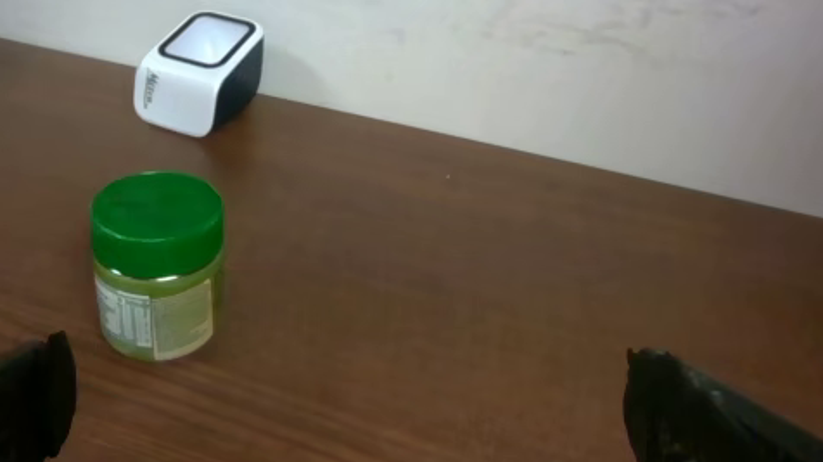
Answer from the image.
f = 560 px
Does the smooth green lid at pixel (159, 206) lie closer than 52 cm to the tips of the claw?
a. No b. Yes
b.
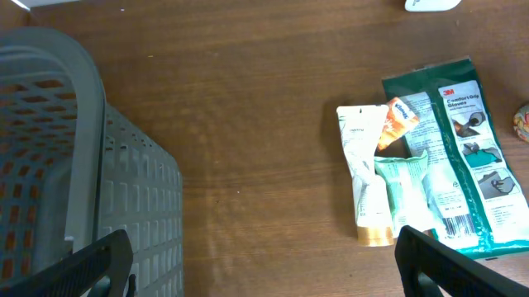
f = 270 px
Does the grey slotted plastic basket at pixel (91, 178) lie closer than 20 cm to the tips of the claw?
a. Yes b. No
a.
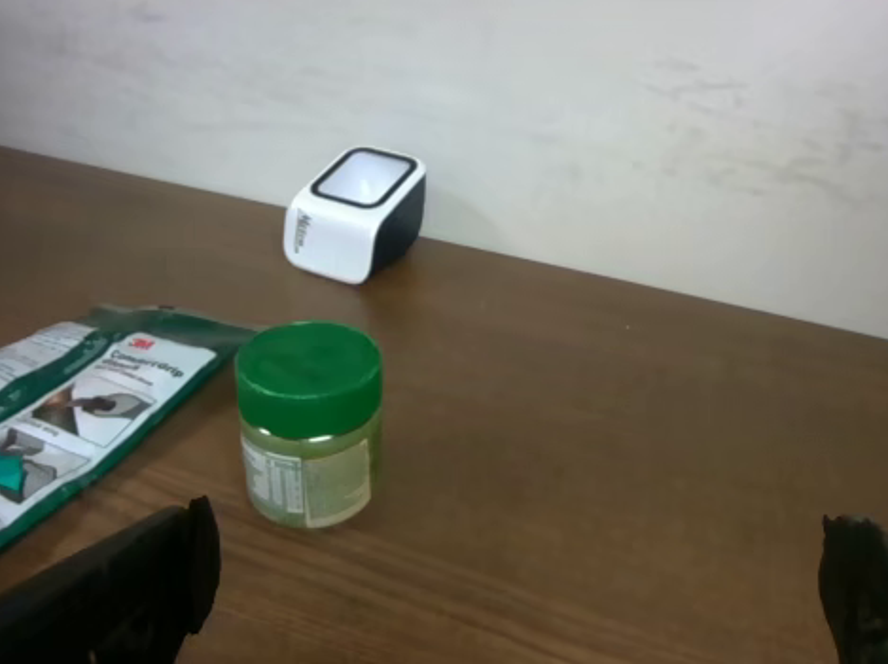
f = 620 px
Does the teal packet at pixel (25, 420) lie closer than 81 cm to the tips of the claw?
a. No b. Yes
b.
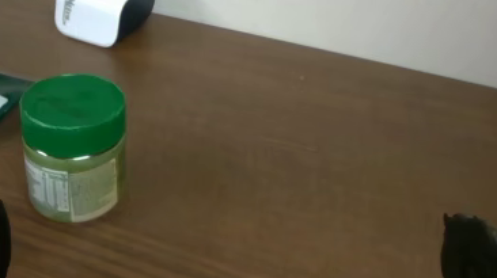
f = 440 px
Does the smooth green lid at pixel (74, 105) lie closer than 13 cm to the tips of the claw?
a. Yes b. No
b.
